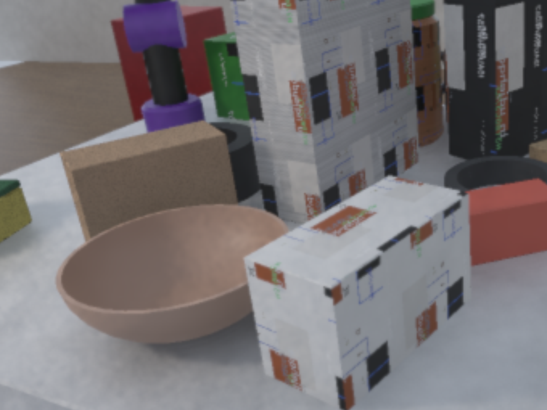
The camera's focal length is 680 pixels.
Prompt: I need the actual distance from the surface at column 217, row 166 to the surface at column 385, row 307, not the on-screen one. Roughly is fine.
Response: The straight-line distance between the surface at column 217, row 166 and the surface at column 385, row 307 is 9 inches.

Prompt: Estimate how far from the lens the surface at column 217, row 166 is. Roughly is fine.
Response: The surface at column 217, row 166 is at a depth of 22 inches.

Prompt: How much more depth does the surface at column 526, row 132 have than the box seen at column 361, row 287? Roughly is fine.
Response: The additional distance from the camera to the surface at column 526, row 132, beyond the box seen at column 361, row 287, is 11 inches.

